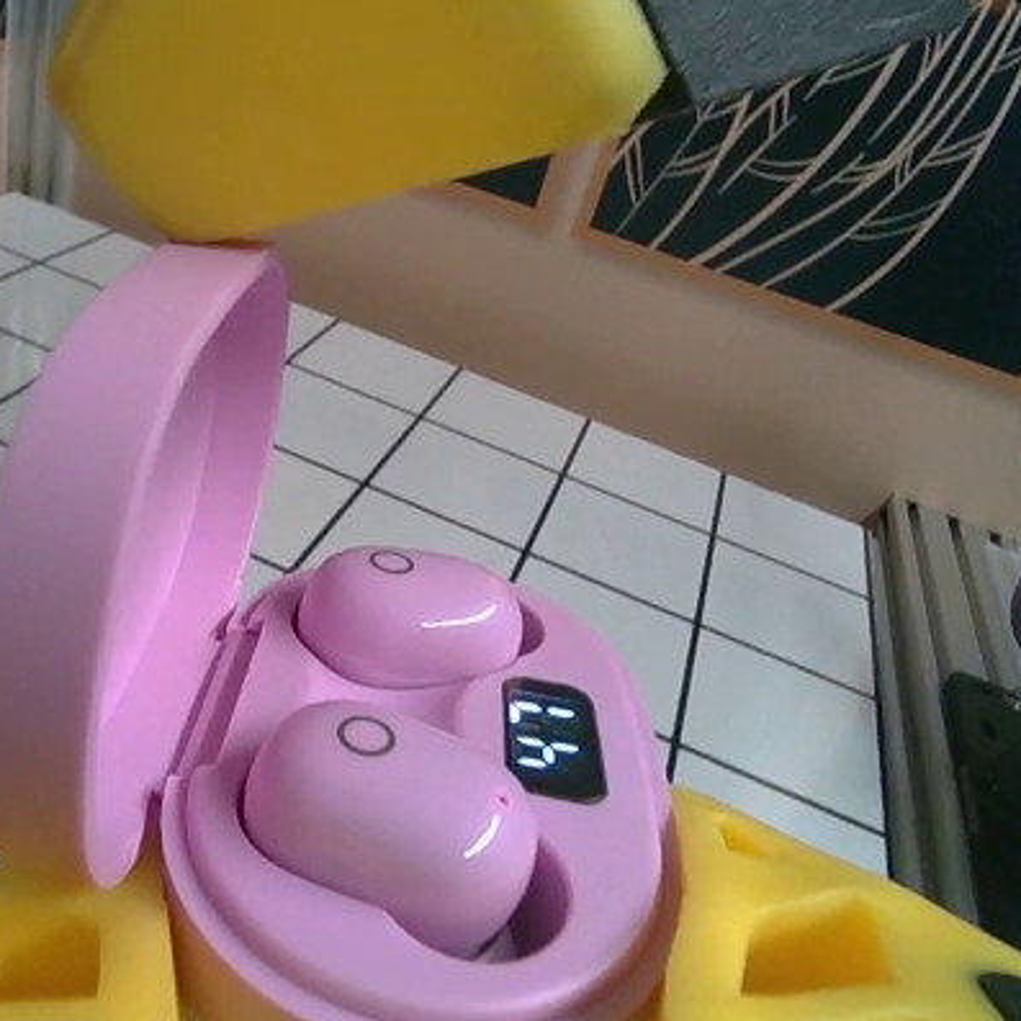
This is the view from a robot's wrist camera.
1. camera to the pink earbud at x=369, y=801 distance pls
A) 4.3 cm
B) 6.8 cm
B)
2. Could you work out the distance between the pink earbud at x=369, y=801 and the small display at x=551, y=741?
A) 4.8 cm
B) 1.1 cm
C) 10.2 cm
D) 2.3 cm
D)
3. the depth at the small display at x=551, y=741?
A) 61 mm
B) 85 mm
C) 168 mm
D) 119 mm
B)
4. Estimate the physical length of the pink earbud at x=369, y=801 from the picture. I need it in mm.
20 mm.
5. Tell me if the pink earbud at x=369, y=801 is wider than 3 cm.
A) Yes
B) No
B)
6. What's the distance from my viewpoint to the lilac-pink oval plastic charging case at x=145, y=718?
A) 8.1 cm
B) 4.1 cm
A)
